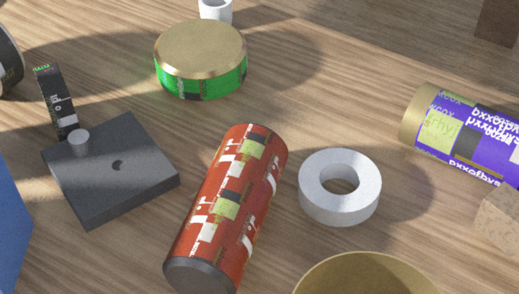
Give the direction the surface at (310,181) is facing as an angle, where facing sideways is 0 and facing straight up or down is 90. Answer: 90 degrees
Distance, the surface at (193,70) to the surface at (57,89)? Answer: 11.5 cm
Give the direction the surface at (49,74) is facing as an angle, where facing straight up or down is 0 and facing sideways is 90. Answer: 0 degrees
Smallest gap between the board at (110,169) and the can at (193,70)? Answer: 4.4 cm
